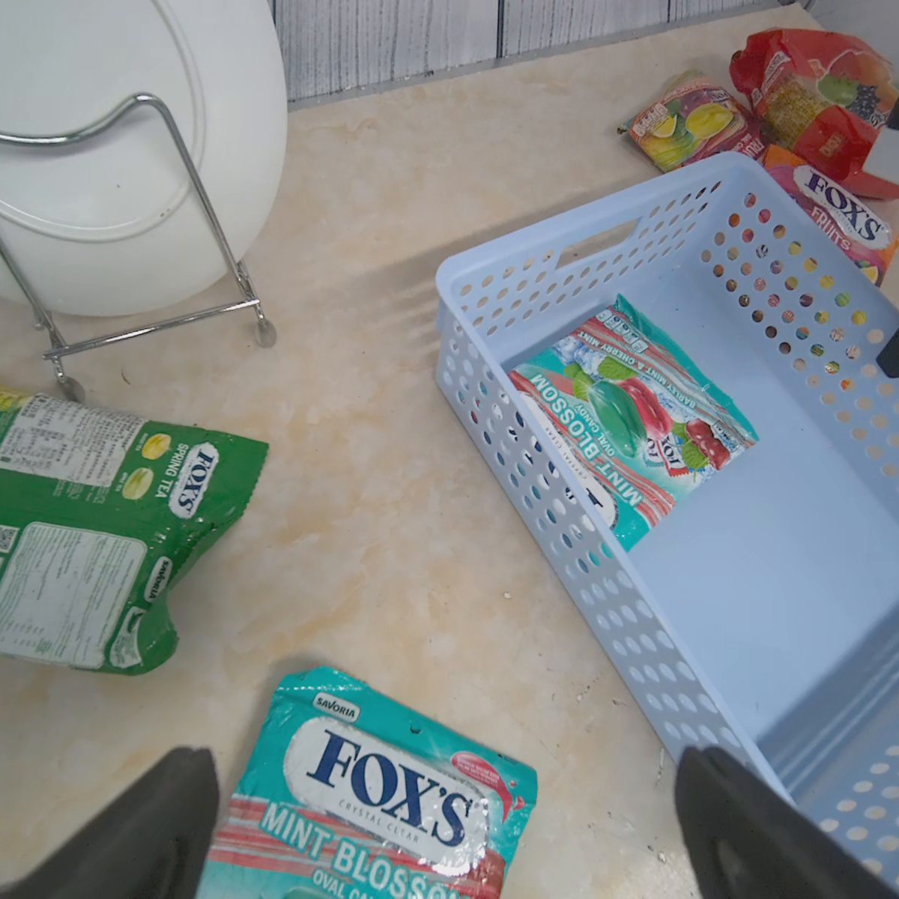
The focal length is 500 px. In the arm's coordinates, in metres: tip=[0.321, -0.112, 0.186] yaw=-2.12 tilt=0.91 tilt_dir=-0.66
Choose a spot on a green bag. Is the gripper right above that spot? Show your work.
Green bag: at (22, 519)
Going straight down, the gripper lands at: (383, 738)
Offset right in the image ≈ -0.180 m
Offset up in the image ≈ 0.091 m
Image right, in the arm's axes = (cos(yaw), sin(yaw)) = (cos(-2.12), sin(-2.12)) = (-0.522, -0.853)
Image up, in the arm's axes = (-sin(yaw), cos(yaw)) = (0.853, -0.522)
Move = offset right * image right + offset up * image up = -0.180 * (-0.522, -0.853) + 0.091 * (0.853, -0.522) = (0.172, 0.106) m
Target = tip + move = (0.321, -0.112) + (0.172, 0.106) = (0.493, -0.006) m
Distance to move = sqrt(0.172^2 + 0.106^2) = 0.202 m
Lined up (within 0.02 m)? 0.202 >= 0.02, so no
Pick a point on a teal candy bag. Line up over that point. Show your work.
Teal candy bag: at (377, 807)
Going straight down, the gripper lands at: (383, 738)
Offset right in the image ≈ -0.002 m
Offset up in the image ≈ -0.026 m
Image right, in the arm's axes = (cos(yaw), sin(yaw)) = (cos(-2.12), sin(-2.12)) = (-0.522, -0.853)
Image up, in the arm's axes = (-sin(yaw), cos(yaw)) = (0.853, -0.522)
Move = offset right * image right + offset up * image up = -0.002 * (-0.522, -0.853) + (-0.026) * (0.853, -0.522) = (-0.021, 0.015) m
Target = tip + move = (0.321, -0.112) + (-0.021, 0.015) = (0.300, -0.097) m
Distance to move = sqrt((-0.021)^2 + 0.015^2) = 0.026 m
Lined up to begin with (within 0.02 m)? 0.026 >= 0.02, so no
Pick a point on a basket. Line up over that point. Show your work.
Basket: at (866, 619)
Going straight down, the gripper lands at: (383, 738)
Offset right in the image ≈ 0.295 m
Offset up in the image ≈ 0.061 m
Image right, in the arm's axes = (cos(yaw), sin(yaw)) = (cos(-2.12), sin(-2.12)) = (-0.522, -0.853)
Image up, in the arm's axes = (-sin(yaw), cos(yaw)) = (0.853, -0.522)
Move = offset right * image right + offset up * image up = 0.295 * (-0.522, -0.853) + 0.061 * (0.853, -0.522) = (-0.102, -0.283) m
Target = tip + move = (0.321, -0.112) + (-0.102, -0.283) = (0.219, -0.395) m
Distance to move = sqrt((-0.102)^2 + (-0.283)^2) = 0.301 m
Lined up to begin with (within 0.02 m)? 0.301 >= 0.02, so no
